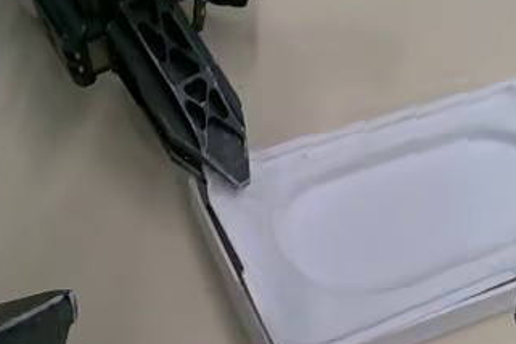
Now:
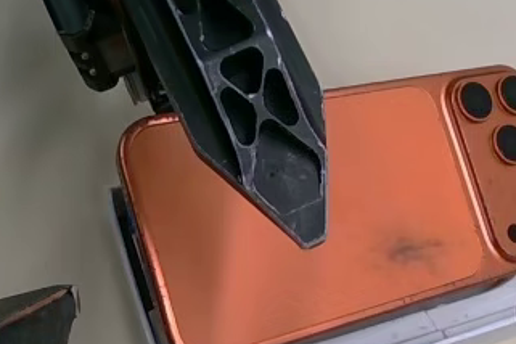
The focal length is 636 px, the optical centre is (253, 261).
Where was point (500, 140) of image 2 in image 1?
moved
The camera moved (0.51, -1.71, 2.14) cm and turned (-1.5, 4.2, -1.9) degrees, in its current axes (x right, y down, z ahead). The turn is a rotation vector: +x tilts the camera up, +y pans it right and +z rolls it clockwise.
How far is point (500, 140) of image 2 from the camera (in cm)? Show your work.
Same point in image 1: it moved, so can't triangulate
Depth by eye ≈ 23.9 cm
